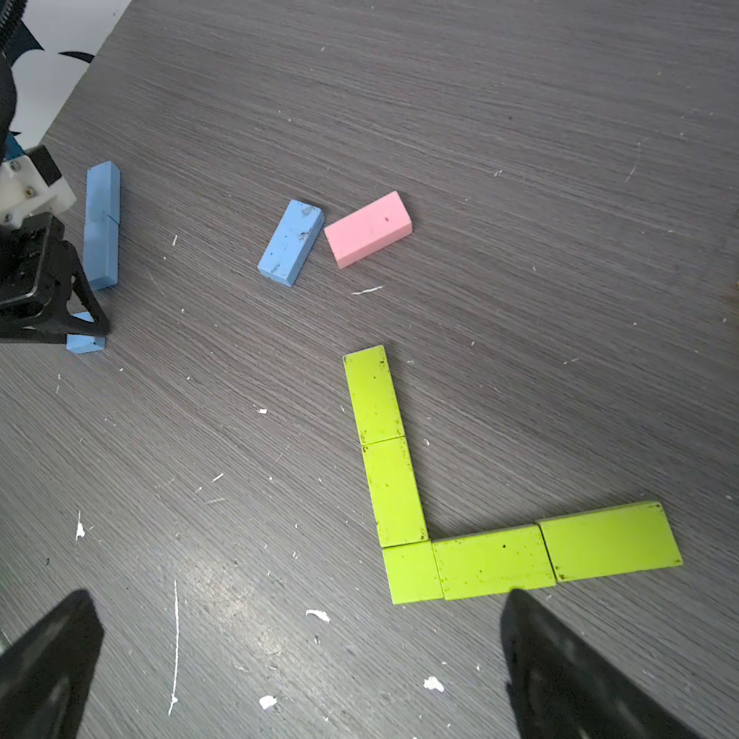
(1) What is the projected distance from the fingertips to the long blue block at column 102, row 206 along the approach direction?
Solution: For the fingertips to be even with the long blue block at column 102, row 206, the arm must advance 36.1 cm.
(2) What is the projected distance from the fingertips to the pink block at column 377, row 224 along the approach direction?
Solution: For the fingertips to be even with the pink block at column 377, row 224, the arm must advance 25.9 cm.
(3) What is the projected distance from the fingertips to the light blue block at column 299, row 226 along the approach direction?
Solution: For the fingertips to be even with the light blue block at column 299, row 226, the arm must advance 28.0 cm.
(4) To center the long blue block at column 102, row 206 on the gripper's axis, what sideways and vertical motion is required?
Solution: The in-plane displacement from the gripper axis to the long blue block at column 102, row 206 amounts to 20.3 cm to the left and 4.3 cm up.
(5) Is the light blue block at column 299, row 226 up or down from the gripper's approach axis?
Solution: To aim directly at the light blue block at column 299, row 226, the end effector must shift, in its own frame, up.
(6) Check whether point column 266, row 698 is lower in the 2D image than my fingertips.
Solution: Yes.
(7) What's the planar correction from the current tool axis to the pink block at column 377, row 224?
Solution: The sideways and vertical offset from the gripper's axis to the pink block at column 377, row 224 is 4.9 cm to the right and 4.2 cm up.
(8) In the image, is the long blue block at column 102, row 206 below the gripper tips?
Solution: No.
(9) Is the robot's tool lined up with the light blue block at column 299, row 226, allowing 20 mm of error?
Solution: No
